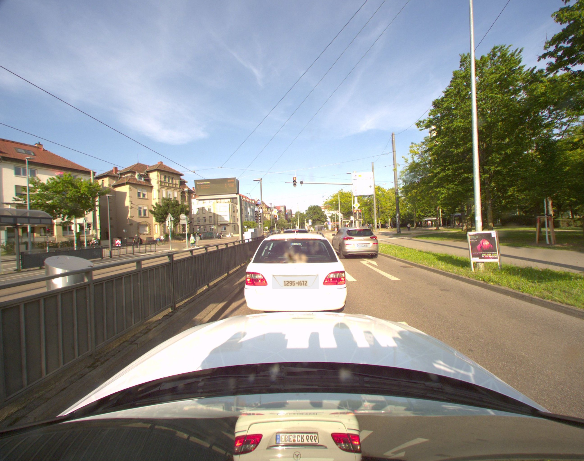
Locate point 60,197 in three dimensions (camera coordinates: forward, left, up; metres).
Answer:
(26.60, 28.62, 3.78)

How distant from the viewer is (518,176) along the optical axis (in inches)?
516

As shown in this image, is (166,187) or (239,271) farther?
(166,187)

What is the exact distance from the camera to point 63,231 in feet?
118

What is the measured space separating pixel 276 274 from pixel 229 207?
7701 cm

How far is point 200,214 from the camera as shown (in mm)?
77936

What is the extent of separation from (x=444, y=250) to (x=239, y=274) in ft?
33.0

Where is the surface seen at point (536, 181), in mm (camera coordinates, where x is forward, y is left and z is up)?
(10957, -12061, 2357)

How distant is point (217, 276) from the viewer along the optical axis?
5639 millimetres

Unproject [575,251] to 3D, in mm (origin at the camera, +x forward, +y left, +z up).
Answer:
(8347, -10658, -823)

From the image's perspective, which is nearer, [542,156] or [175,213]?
[542,156]

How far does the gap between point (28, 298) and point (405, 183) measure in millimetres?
28296

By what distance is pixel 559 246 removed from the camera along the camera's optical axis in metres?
9.85

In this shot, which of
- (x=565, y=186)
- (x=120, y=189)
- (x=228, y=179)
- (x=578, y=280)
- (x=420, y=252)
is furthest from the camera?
(x=120, y=189)

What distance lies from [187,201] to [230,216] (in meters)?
23.3

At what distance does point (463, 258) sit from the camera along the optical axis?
823 cm

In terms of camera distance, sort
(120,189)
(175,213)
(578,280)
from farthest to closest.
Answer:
(120,189) → (175,213) → (578,280)

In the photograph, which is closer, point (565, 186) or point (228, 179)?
point (228, 179)

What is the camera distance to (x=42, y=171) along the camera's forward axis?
3327 cm

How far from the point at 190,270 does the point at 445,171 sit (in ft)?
54.5

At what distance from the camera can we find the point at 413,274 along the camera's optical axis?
23.5ft

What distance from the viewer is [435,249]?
11545mm

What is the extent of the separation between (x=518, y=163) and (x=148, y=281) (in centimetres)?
2121
